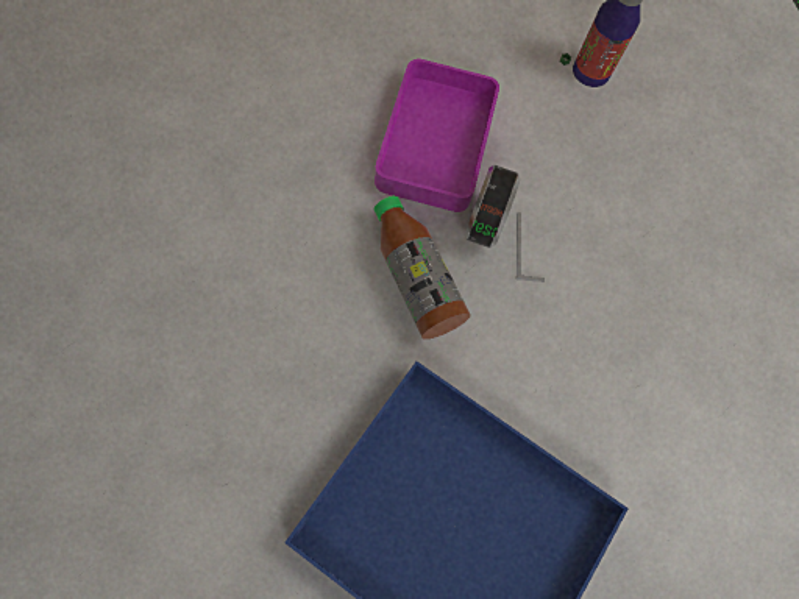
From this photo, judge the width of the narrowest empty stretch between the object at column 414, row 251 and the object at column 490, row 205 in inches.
1.4 inches

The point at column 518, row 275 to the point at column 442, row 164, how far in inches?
6.3 inches

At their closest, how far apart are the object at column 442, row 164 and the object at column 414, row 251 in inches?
0.8 inches

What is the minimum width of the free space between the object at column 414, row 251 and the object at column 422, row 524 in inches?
1.1 inches

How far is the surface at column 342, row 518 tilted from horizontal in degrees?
0°

